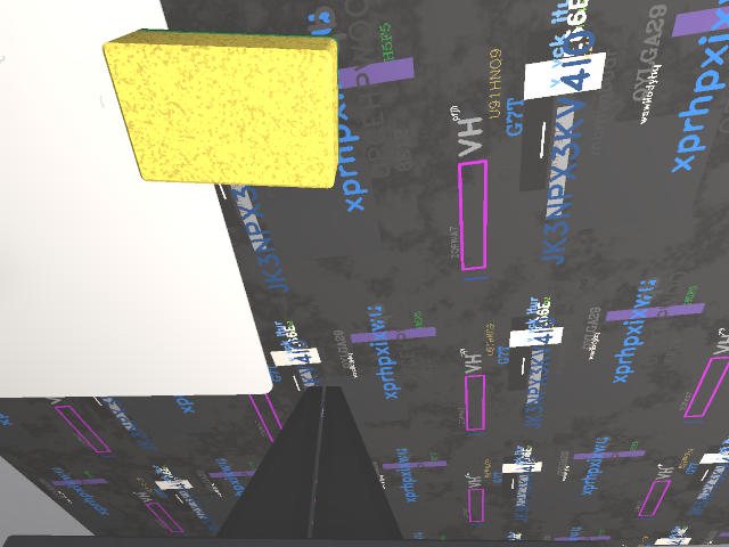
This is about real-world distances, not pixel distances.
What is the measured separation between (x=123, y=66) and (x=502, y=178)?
189 mm

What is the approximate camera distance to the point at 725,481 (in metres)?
0.428

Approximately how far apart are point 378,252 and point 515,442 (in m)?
0.241

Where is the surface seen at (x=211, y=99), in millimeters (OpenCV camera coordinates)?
(-65, -74, 188)

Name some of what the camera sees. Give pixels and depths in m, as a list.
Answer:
- sponge (229, 106): 0.190 m

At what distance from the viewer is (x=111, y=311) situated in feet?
1.035

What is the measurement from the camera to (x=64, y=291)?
0.305 metres

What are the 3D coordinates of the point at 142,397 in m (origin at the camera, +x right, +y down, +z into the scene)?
(-0.188, 0.105, 0.377)

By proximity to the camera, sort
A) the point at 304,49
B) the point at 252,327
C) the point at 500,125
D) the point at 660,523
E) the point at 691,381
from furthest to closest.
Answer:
the point at 660,523, the point at 691,381, the point at 252,327, the point at 500,125, the point at 304,49

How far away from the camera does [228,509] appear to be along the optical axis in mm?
499

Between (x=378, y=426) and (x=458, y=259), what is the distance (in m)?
0.189

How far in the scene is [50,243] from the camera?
0.281 m

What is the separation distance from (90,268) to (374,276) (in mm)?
186

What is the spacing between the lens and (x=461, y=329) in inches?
12.47

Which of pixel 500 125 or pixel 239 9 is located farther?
pixel 500 125

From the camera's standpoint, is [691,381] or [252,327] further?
[691,381]

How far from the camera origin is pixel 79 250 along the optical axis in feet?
0.929

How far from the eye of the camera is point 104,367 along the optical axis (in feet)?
1.158
